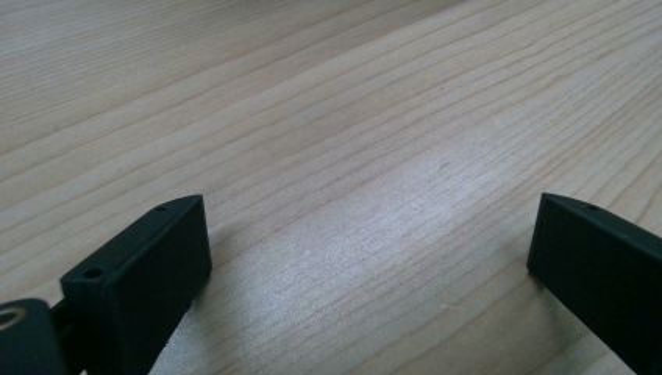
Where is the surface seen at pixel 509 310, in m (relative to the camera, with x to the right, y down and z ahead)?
(0.047, 0.032, 0.088)

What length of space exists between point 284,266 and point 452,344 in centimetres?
4.7

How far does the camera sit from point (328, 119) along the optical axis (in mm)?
116

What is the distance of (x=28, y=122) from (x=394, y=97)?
128 millimetres

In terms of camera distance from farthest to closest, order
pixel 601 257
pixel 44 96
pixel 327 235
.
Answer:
1. pixel 44 96
2. pixel 327 235
3. pixel 601 257

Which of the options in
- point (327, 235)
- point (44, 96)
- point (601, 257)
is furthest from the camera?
point (44, 96)

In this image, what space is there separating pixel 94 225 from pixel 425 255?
0.097 m

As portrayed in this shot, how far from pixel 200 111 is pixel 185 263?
65mm

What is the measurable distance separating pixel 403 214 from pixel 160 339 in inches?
2.69

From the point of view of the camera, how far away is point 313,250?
0.313 ft

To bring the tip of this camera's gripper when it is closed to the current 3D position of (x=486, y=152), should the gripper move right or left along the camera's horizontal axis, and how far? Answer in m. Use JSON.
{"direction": "right", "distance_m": 0.040}

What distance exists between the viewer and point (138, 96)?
121 mm

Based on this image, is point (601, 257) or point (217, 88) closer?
point (601, 257)

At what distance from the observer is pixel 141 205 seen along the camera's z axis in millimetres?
102

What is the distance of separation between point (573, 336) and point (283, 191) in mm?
83

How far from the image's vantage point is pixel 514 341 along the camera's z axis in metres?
0.085

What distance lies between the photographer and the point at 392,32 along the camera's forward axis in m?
0.136

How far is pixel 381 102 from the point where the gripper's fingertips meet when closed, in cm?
3.8

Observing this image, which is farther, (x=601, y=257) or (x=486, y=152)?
(x=486, y=152)

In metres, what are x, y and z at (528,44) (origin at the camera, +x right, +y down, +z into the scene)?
(0.078, -0.056, 0.132)

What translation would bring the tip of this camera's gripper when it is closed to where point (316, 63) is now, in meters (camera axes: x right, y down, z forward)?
(-0.016, -0.054, 0.016)

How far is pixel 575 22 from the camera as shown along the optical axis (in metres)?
0.138

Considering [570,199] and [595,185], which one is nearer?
[570,199]

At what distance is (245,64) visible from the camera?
12.8cm

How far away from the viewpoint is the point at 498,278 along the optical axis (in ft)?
0.300

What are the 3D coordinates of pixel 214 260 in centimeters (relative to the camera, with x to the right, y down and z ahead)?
(-3.2, 2.0, 9.4)

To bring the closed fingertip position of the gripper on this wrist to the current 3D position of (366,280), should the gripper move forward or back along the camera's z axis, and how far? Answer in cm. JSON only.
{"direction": "back", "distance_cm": 2.1}
